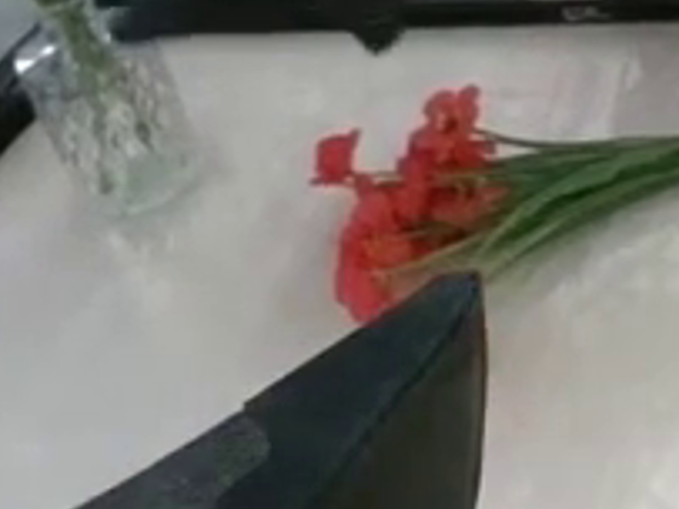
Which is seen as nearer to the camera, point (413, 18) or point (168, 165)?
point (168, 165)

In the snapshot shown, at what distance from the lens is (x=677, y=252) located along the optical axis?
447 mm

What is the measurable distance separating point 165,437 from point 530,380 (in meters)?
0.144

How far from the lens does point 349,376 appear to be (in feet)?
0.275

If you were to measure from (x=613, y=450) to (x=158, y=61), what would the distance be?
11.83 inches

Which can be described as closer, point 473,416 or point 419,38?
point 473,416

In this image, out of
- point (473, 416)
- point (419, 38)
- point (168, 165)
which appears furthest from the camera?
point (419, 38)

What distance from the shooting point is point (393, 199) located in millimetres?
479

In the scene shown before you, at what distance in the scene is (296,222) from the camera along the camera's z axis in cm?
53.8

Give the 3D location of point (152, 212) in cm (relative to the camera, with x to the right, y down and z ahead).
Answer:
(-8.9, -2.2, 57.5)

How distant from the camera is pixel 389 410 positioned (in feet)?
0.255

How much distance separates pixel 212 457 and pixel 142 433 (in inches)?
15.70

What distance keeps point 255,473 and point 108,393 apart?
1.394ft

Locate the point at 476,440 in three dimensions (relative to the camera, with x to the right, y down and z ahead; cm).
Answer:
(1.3, 1.7, 10.2)

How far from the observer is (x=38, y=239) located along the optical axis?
0.584m

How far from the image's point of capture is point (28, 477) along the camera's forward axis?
464 mm

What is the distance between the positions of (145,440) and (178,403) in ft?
0.063

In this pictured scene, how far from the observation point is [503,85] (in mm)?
579

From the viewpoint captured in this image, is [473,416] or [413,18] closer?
[473,416]

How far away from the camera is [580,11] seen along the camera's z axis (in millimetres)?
605

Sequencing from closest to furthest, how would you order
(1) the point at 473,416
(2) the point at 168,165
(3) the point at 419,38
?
1. (1) the point at 473,416
2. (2) the point at 168,165
3. (3) the point at 419,38

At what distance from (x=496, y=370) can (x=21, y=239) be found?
10.69 inches

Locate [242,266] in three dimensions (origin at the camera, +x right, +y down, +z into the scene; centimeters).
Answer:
(-4.1, 0.4, 52.3)
